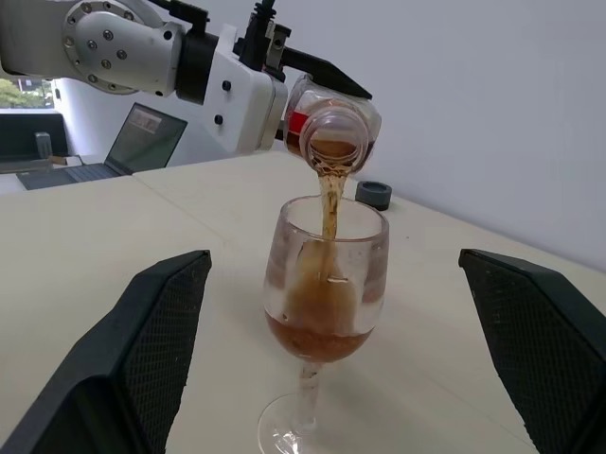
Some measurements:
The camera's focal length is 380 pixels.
Prompt: Under 1300 mm from the camera, pixel (x=177, y=217)?
Response: Yes

Prompt: Pixel (x=135, y=43) and pixel (x=252, y=412): which of them is farther from the lens?
Response: Pixel (x=252, y=412)

Prompt: how about pixel (x=483, y=311), is it farther than 200 mm from the camera
Response: No

Prompt: Of pixel (x=490, y=342) and pixel (x=187, y=200), which has the smaller depth?
Response: Pixel (x=490, y=342)

Prompt: From this vantage point, how far off is pixel (x=138, y=423), in mm?
Response: Approx. 62 mm

Prompt: Pixel (x=177, y=217) to pixel (x=135, y=43), how far, in mm?
Response: Approx. 358 mm

